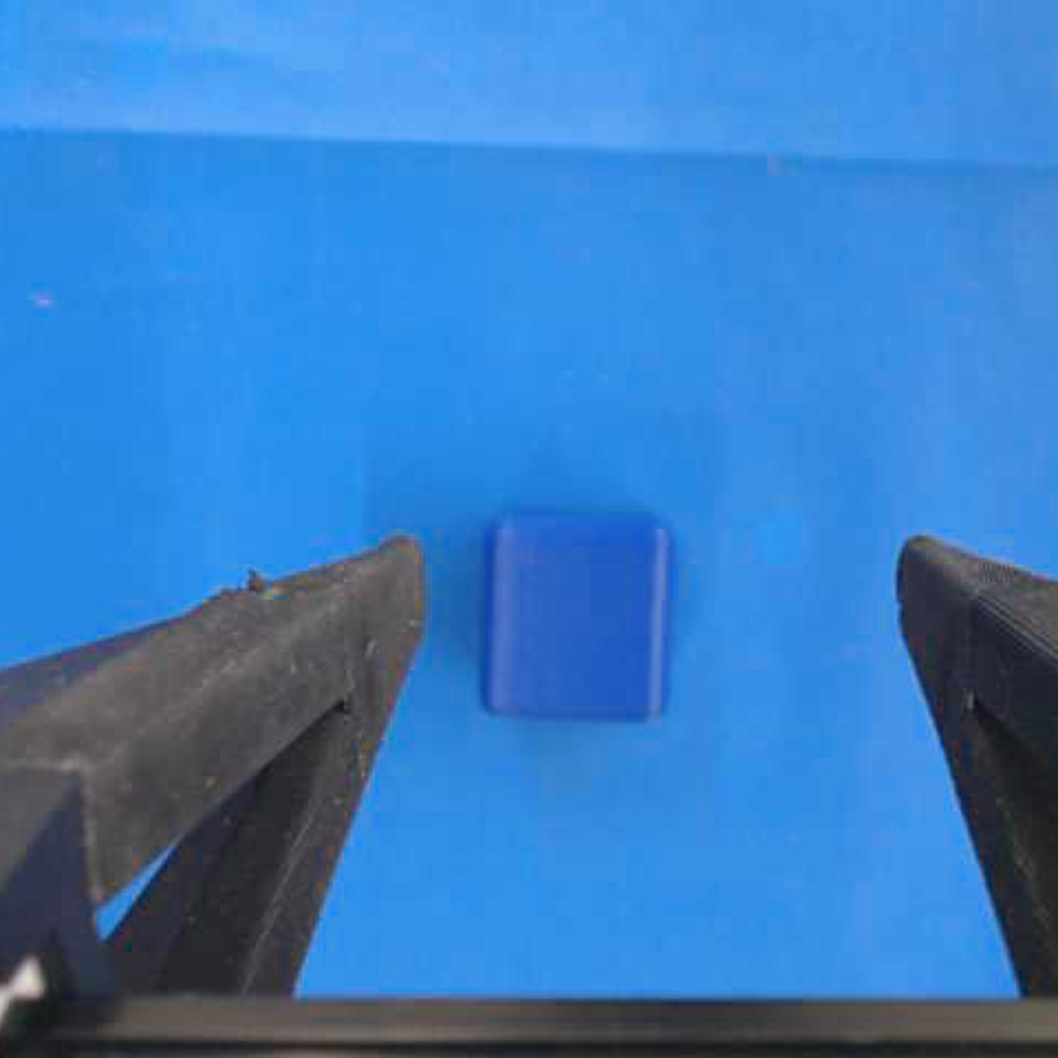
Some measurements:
Judging by the image, how wide do you think the blue block at x=576, y=616 is in cm? Round it.
About 4 cm, judging by the image.
